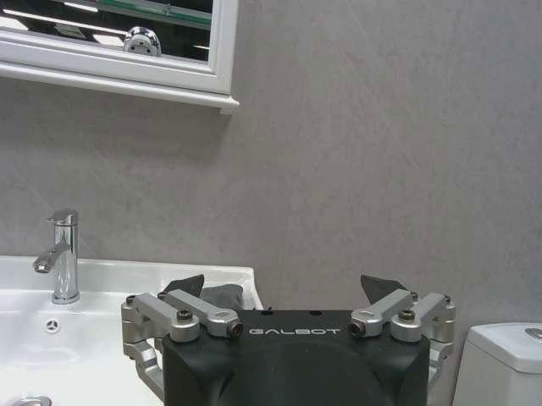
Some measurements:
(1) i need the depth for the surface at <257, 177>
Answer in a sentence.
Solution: The camera is separated from the surface at <257, 177> by 80.0 centimetres.
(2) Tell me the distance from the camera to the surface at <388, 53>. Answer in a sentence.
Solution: The distance from the camera to the surface at <388, 53> comes out to 82.4 centimetres.
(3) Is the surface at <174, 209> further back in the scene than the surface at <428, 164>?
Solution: Nope.
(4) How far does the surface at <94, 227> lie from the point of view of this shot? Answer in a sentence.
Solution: The estimated depth of the surface at <94, 227> from the camera is 74.2 centimetres.
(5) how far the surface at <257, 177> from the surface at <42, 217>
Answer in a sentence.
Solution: Measured in 3D, the distance from the surface at <257, 177> to the surface at <42, 217> is 48.2 centimetres.
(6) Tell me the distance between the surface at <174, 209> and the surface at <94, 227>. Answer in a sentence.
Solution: From the surface at <174, 209> to the surface at <94, 227> it is 18.1 centimetres.
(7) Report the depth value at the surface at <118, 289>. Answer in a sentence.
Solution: Looking through the camera, the surface at <118, 289> is about 74.1 centimetres away.
